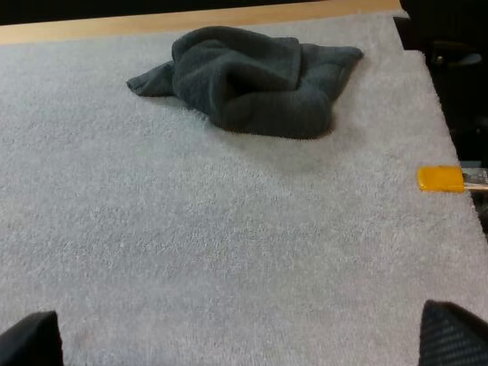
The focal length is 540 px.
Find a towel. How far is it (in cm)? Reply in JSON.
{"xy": [256, 83], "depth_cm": 49.8}
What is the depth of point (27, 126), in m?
0.566
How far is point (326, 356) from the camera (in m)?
0.348
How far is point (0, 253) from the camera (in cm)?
44.4
